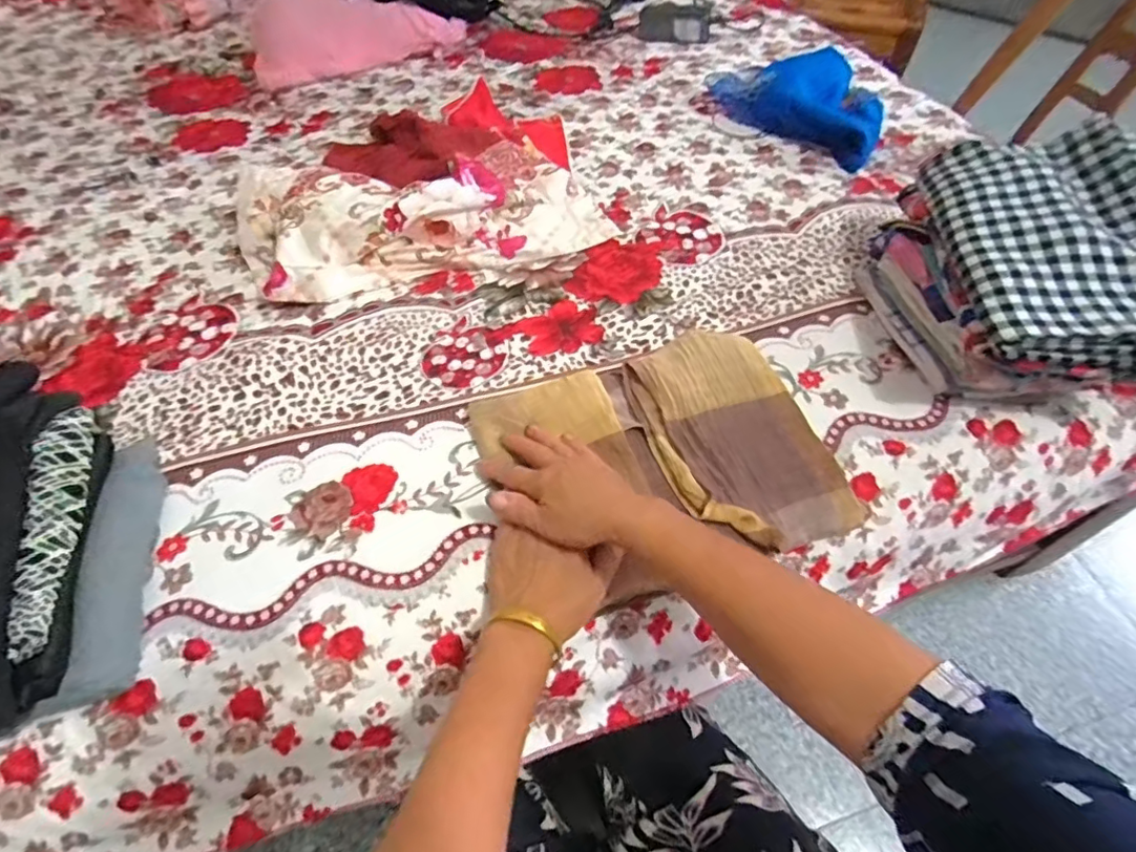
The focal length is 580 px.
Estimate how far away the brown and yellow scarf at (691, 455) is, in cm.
50.1
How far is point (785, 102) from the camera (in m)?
0.869
